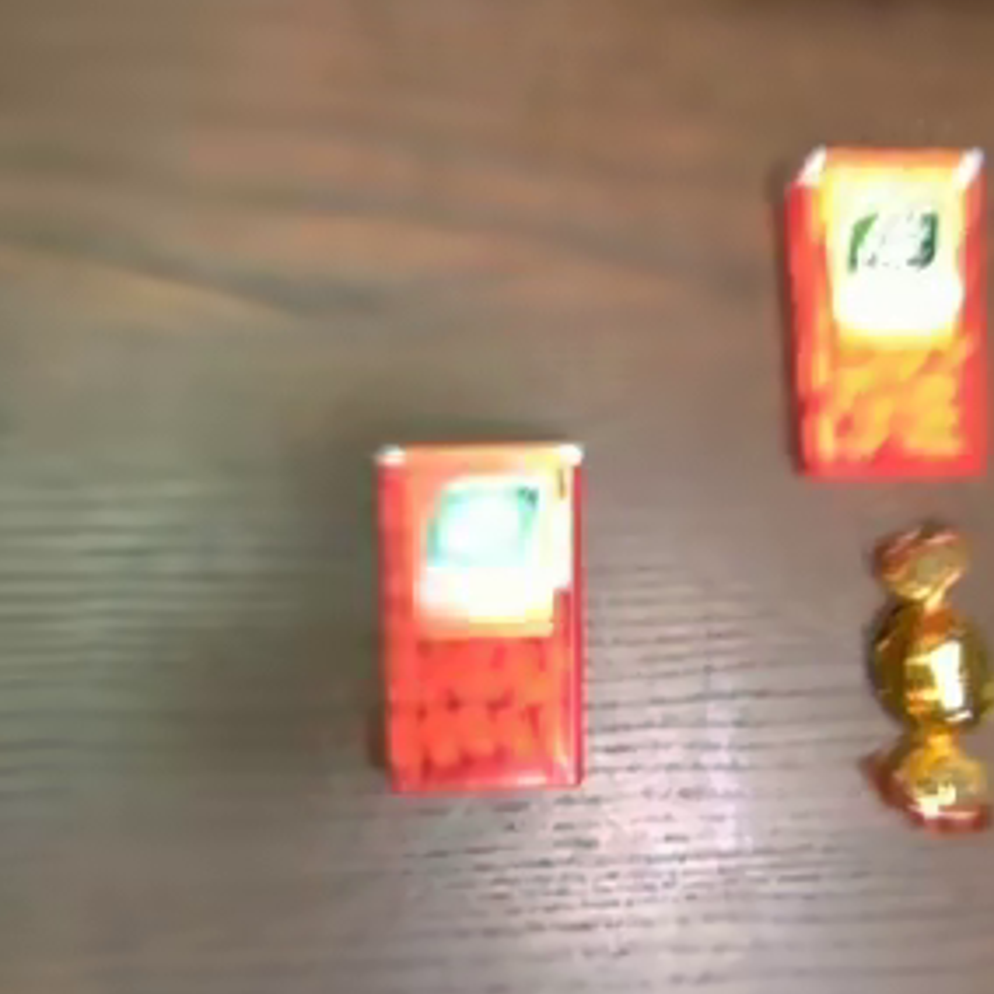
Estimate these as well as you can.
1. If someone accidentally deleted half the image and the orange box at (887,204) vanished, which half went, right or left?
Right.
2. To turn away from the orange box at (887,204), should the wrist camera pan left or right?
Left.
